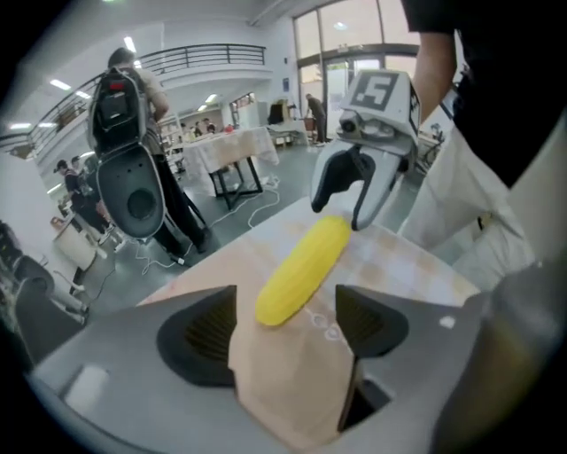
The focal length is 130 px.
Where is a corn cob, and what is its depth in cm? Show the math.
Position in the image: (305, 267)
Edge pixels: (285, 258), (320, 285)
Size in the image = sqrt((320 - 285)^2 + (285 - 258)^2) = 44 px
Actual size ≈ 5.0 cm
Distance from the camera = focal length * actual size / size in the image = 130 * 5.0 / 44 = 14.8 cm
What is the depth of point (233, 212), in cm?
138.7
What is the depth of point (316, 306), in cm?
13.5
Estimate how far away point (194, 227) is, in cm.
94.3
